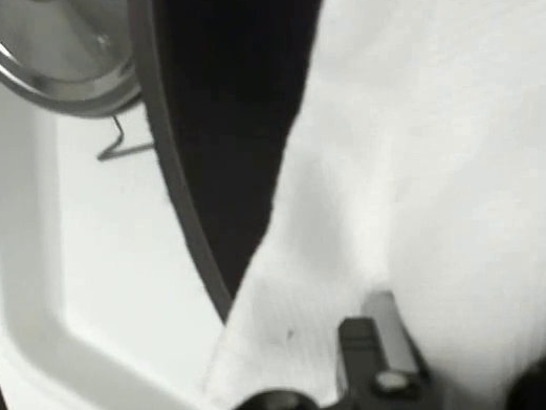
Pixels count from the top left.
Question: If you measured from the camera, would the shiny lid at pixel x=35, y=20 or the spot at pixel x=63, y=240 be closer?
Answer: shiny lid at pixel x=35, y=20

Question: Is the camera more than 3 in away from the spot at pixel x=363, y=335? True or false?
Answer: true

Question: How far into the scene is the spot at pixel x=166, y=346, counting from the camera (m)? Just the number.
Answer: 0.328

